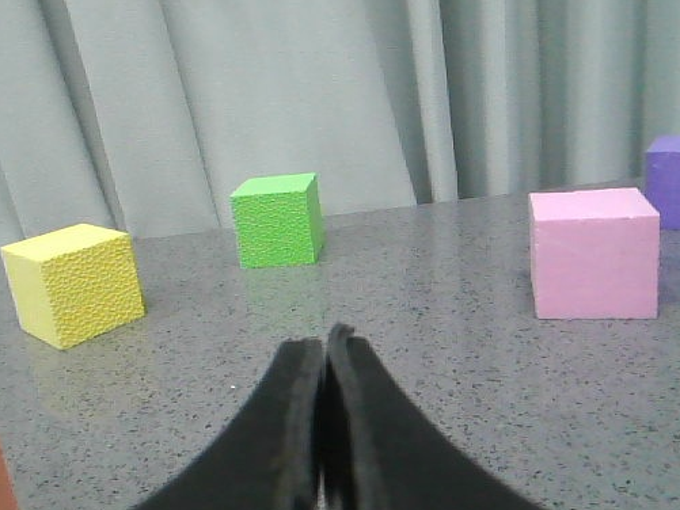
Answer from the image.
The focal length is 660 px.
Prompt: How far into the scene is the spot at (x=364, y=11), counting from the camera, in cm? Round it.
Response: 60 centimetres.

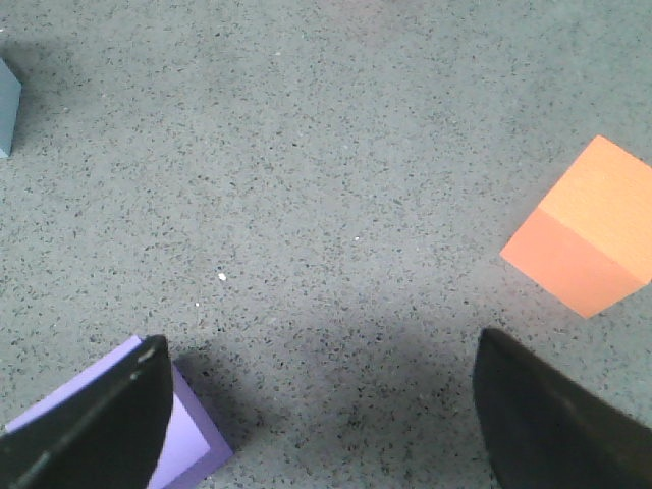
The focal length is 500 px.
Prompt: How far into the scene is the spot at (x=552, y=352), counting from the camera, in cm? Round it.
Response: 28 centimetres.

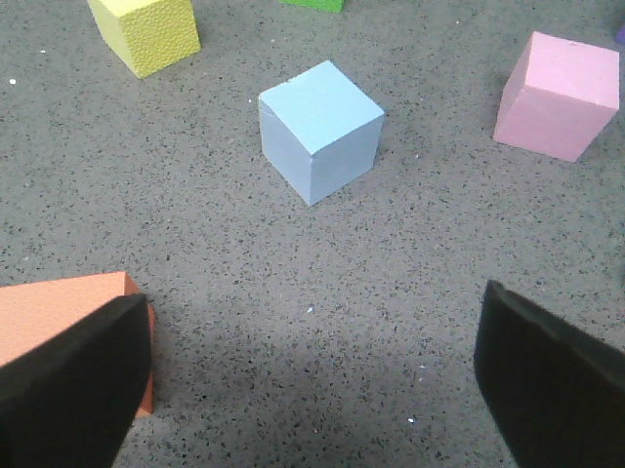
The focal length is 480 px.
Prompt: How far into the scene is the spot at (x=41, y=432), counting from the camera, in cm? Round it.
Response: 7 centimetres.

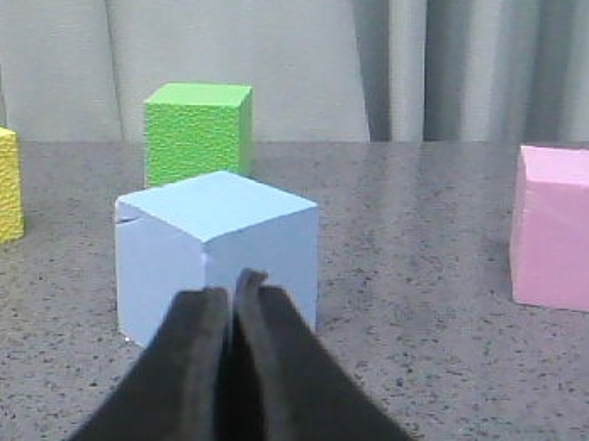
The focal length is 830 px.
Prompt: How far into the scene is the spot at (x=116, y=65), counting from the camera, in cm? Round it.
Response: 64 centimetres.

